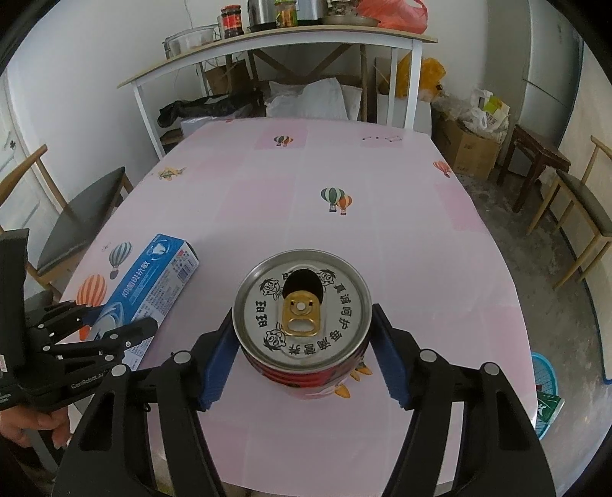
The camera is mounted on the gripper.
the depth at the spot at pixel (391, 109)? Roughly 40.4 in from the viewpoint.
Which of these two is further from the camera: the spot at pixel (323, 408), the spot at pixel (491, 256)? The spot at pixel (491, 256), by depth.
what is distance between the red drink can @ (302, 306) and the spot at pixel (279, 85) roughly 54.6 in
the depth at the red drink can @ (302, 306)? It's 3.7 in away.
